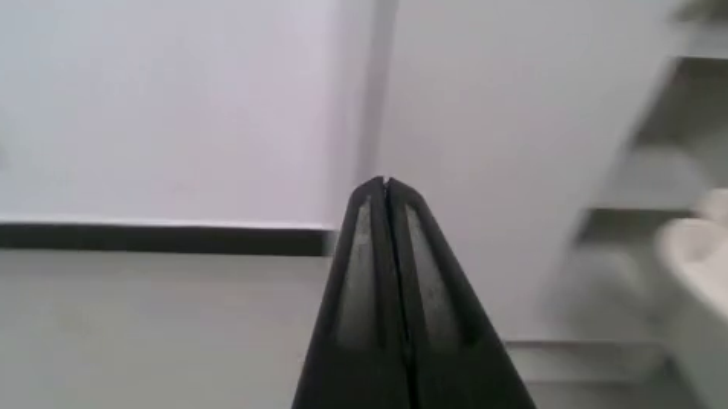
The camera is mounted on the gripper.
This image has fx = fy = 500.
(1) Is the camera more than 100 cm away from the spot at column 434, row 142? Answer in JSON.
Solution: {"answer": false}
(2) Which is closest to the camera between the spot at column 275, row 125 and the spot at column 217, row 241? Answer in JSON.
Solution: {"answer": "spot at column 275, row 125"}
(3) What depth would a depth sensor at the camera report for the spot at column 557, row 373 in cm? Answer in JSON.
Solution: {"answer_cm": 82.4}
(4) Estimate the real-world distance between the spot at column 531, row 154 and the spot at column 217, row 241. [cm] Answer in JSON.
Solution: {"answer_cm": 57.8}
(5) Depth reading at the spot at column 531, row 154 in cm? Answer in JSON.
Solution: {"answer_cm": 46.4}
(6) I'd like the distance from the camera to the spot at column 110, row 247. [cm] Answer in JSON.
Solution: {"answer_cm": 83.5}
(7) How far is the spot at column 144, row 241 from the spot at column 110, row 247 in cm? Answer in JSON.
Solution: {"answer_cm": 6.2}
